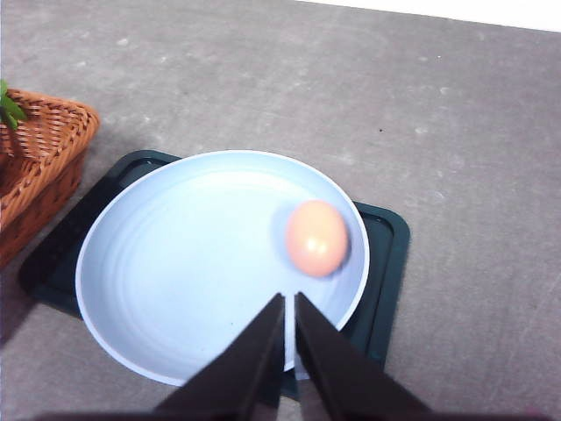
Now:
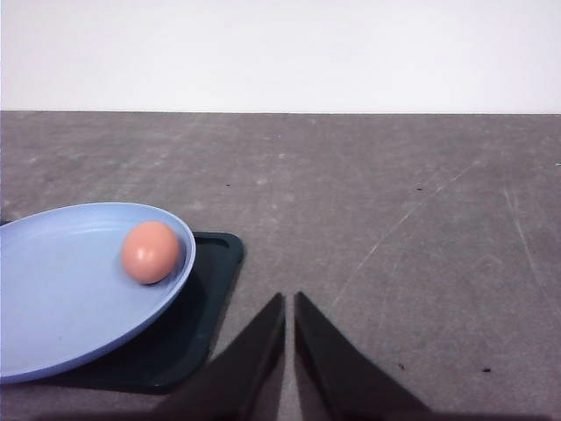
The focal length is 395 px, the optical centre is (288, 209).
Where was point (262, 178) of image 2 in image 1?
[422, 125]
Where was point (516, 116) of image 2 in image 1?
out of view
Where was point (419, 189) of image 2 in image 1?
out of view
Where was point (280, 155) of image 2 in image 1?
[442, 90]
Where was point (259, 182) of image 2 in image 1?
[418, 131]
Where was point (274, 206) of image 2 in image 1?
[440, 173]
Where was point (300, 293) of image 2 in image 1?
on the gripper
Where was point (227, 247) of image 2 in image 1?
[392, 232]
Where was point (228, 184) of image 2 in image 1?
[381, 129]
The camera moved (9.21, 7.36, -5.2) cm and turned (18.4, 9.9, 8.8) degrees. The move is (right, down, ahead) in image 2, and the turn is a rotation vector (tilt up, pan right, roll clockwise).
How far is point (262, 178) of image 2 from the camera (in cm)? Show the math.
In image 1: (422, 125)
Lens distortion: small
Without the rotation = (422, 125) rotated by (-18.4, -9.9, -8.8) degrees = (343, 241)
Shift in x = 343 - 262 = 81 px
Pixels from centre = 343 - 288 = 55 px
Depth = (focal length * move right - pixels from centre * move ahead) / shift = (395 * 9.21 - 55 * (-5.2)) / 81 = (3637.95 - (-286)) / 81 = 3923.95 / 81 = 48.4 cm
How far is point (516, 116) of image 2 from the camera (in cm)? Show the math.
In image 1: out of view, so can't triangulate
Depth ≈ 67.7 cm
